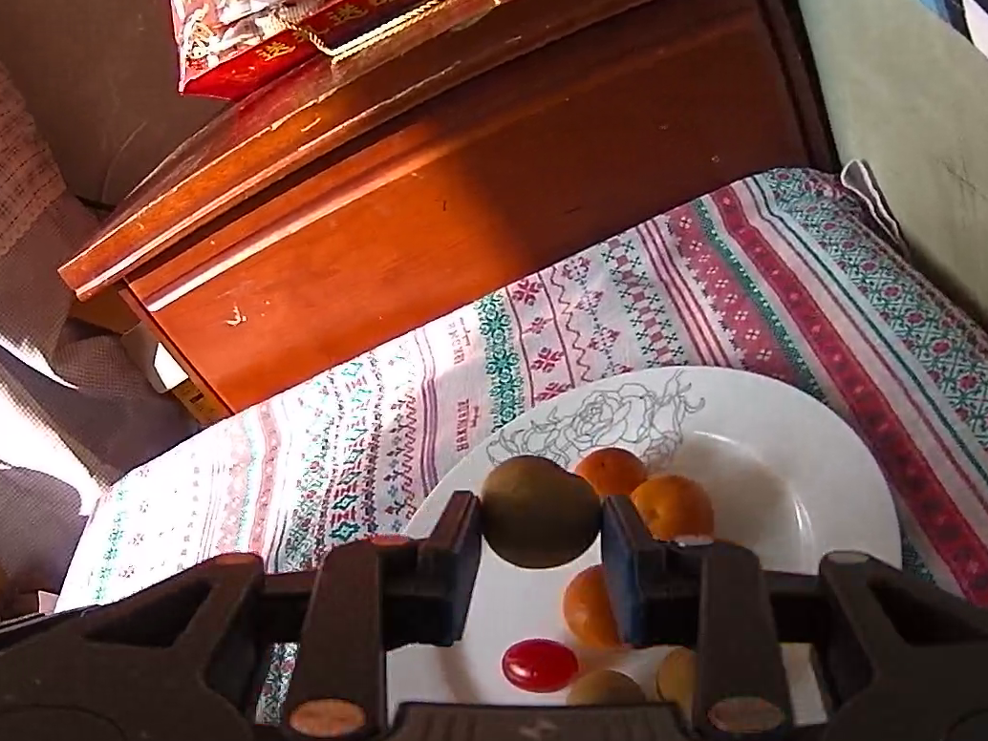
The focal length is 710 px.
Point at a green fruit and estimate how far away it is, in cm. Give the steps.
Pixel: (537, 508)
Opposite edges: (540, 457), (540, 568)
Size in pixels = 568 - 457 = 111 px
True size ≈ 2.3 cm
Depth = focal length * true size / size in pixels = 710 * 2.3 / 111 = 14.7 cm
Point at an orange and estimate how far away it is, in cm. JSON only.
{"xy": [676, 508], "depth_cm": 23.4}
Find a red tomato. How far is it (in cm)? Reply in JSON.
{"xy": [532, 663], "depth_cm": 22.2}
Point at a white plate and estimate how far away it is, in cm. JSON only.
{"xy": [797, 491], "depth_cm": 24.0}
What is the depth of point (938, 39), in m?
0.21
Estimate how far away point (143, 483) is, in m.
0.46
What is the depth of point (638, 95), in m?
0.36
